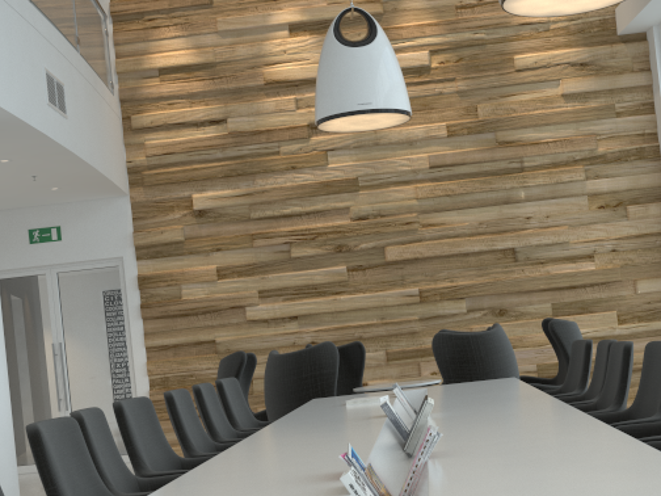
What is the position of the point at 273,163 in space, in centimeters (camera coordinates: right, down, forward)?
(-65, -97, 1358)

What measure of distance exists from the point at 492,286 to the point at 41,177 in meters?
5.02

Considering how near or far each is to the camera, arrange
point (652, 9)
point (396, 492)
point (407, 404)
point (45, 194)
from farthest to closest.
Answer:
point (45, 194) > point (652, 9) > point (407, 404) > point (396, 492)

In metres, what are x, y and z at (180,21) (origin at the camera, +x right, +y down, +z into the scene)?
(-1.73, -2.62, 13.86)

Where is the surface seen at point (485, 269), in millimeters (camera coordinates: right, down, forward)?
(1781, 248, 13237)

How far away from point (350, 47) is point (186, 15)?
13.4ft

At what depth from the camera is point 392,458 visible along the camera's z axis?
15.1 ft

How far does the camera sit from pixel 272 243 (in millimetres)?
13515

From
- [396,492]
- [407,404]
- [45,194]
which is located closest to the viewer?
[396,492]

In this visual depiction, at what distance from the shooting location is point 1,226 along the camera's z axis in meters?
14.0

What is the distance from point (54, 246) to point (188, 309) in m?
1.75

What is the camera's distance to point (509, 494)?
8.78 ft

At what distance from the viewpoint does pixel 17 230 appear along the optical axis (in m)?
13.9

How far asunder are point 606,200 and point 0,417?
736 cm

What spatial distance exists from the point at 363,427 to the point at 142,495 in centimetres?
112

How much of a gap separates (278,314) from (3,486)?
5293 millimetres

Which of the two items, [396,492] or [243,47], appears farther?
[243,47]

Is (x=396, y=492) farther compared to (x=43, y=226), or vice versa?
(x=43, y=226)

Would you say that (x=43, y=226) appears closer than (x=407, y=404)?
No

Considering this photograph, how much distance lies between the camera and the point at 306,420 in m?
6.20

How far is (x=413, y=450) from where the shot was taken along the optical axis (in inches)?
212

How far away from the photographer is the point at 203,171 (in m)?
13.7

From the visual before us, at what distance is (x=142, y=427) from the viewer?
5.79 m
